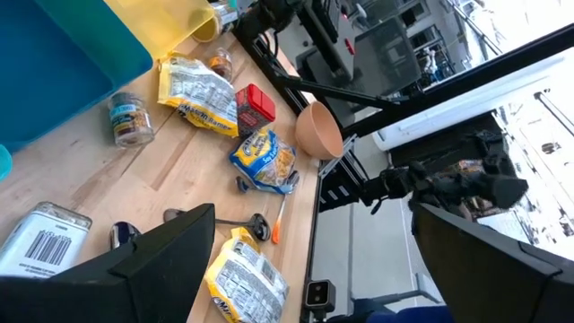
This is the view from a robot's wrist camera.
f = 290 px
Operator: The left gripper takes the ramen packet at (195,91) and the right gripper takes the spice jar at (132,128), both held across their width. Which gripper is closed further, right arm or left arm?
Robot: Right arm.
Operator: If you could just squeeze the spice jar through an opening, would the ramen packet at (195,91) make it through that same opening?
Robot: No.
